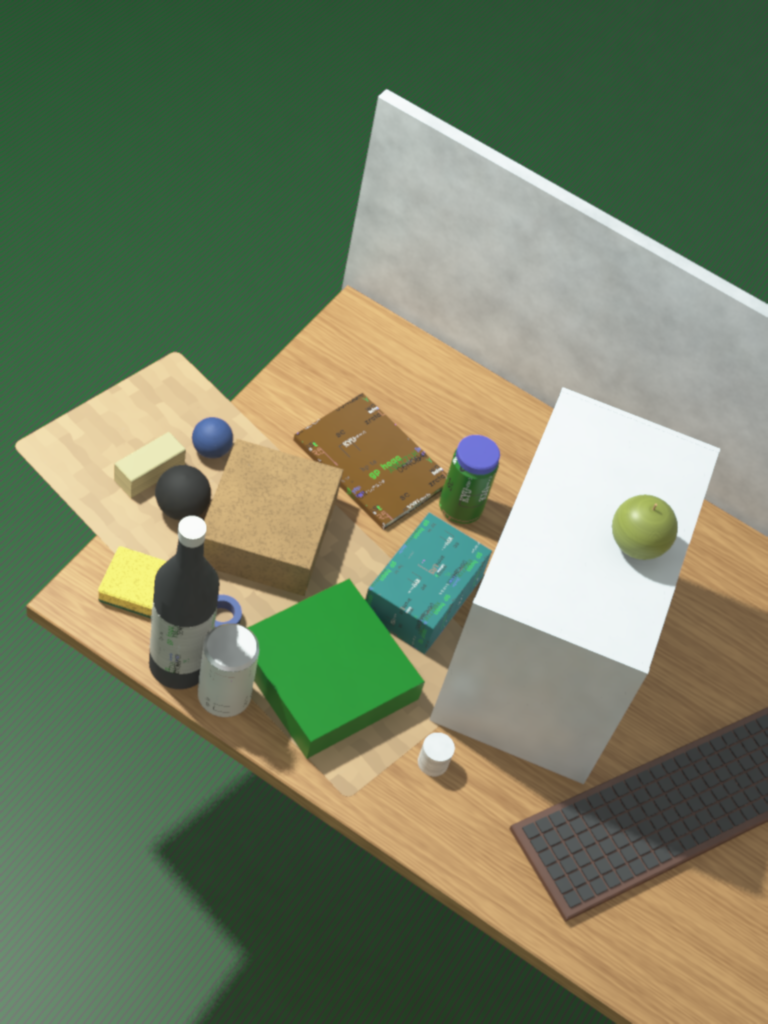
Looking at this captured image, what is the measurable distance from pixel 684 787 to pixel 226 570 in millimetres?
644

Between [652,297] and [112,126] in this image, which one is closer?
[652,297]

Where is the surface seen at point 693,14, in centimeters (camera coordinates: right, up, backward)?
(86.5, 139.0, -449.5)

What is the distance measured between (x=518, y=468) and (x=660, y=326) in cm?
29.3

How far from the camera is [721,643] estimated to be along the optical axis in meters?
2.156

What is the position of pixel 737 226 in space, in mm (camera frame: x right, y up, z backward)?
(883, 714, -4020)

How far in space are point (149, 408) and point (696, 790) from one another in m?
0.898

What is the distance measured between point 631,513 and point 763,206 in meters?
2.483

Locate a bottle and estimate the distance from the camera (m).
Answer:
[183,609], 1.841 m

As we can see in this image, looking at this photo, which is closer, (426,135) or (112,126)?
(426,135)

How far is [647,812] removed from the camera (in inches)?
77.76

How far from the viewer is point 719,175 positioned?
162.24 inches

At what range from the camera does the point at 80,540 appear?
319.8 cm

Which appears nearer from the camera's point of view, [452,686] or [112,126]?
[452,686]

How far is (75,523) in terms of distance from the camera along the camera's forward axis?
3.219 m

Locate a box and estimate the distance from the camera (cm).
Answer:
(331,668), 198.8 cm

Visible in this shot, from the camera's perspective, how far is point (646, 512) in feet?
5.963

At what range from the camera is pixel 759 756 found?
2045 mm

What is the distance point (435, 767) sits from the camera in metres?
1.958
